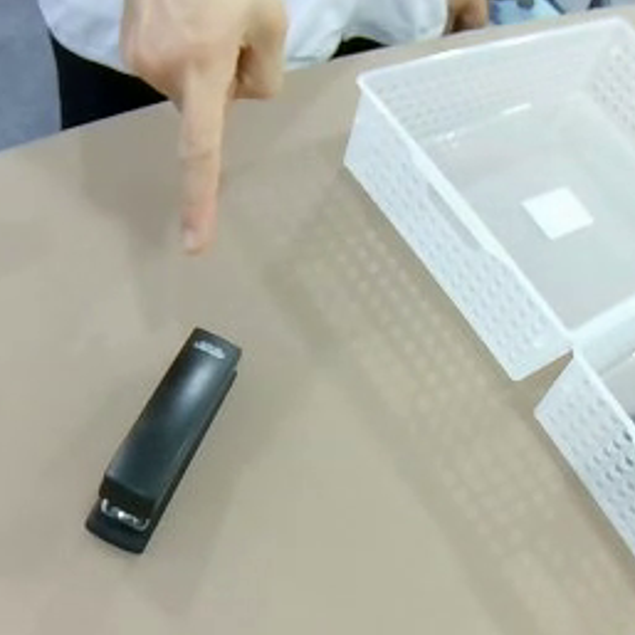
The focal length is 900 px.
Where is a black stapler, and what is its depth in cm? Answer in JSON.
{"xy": [147, 468], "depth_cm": 41.0}
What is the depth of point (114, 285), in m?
0.510
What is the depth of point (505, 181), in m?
0.624
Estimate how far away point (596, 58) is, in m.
0.667
